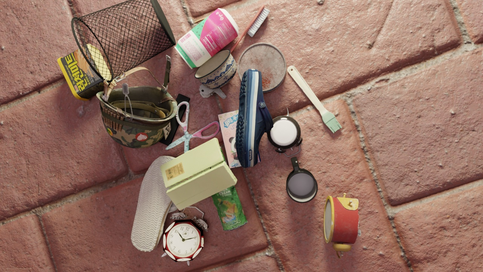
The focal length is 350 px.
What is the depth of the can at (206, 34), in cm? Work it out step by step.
Edges: (182, 58), (233, 18)
True span ≈ 17.3 cm
Apparent span = √((233 − 182)² + (58 − 18)²) = 65 px
Depth = focal length × true span ÷ apparent span = 350 × 17.3 ÷ 65 = 93.2 cm
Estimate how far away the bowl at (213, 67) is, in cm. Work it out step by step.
Edges: (201, 83), (233, 58)
True span ≈ 11.0 cm
Apparent span = √((233 − 201)² + (83 − 58)²) = 41 px
Depth = focal length × true span ÷ apparent span = 350 × 11.0 ÷ 41 = 93.9 cm
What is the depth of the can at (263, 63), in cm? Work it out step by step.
Edges: (263, 42), (263, 92)
True span ≈ 13.5 cm
Apparent span = 92 − 42 = 50 px
Depth = focal length × true span ÷ apparent span = 350 × 13.5 ÷ 50 = 94.5 cm
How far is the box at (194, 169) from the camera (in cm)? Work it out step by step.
Edges: (166, 193), (227, 164)
True span ≈ 17.4 cm
Apparent span = √((227 − 166)² + (193 − 164)²) = 68 px
Depth = focal length × true span ÷ apparent span = 350 × 17.4 ÷ 68 = 89.6 cm
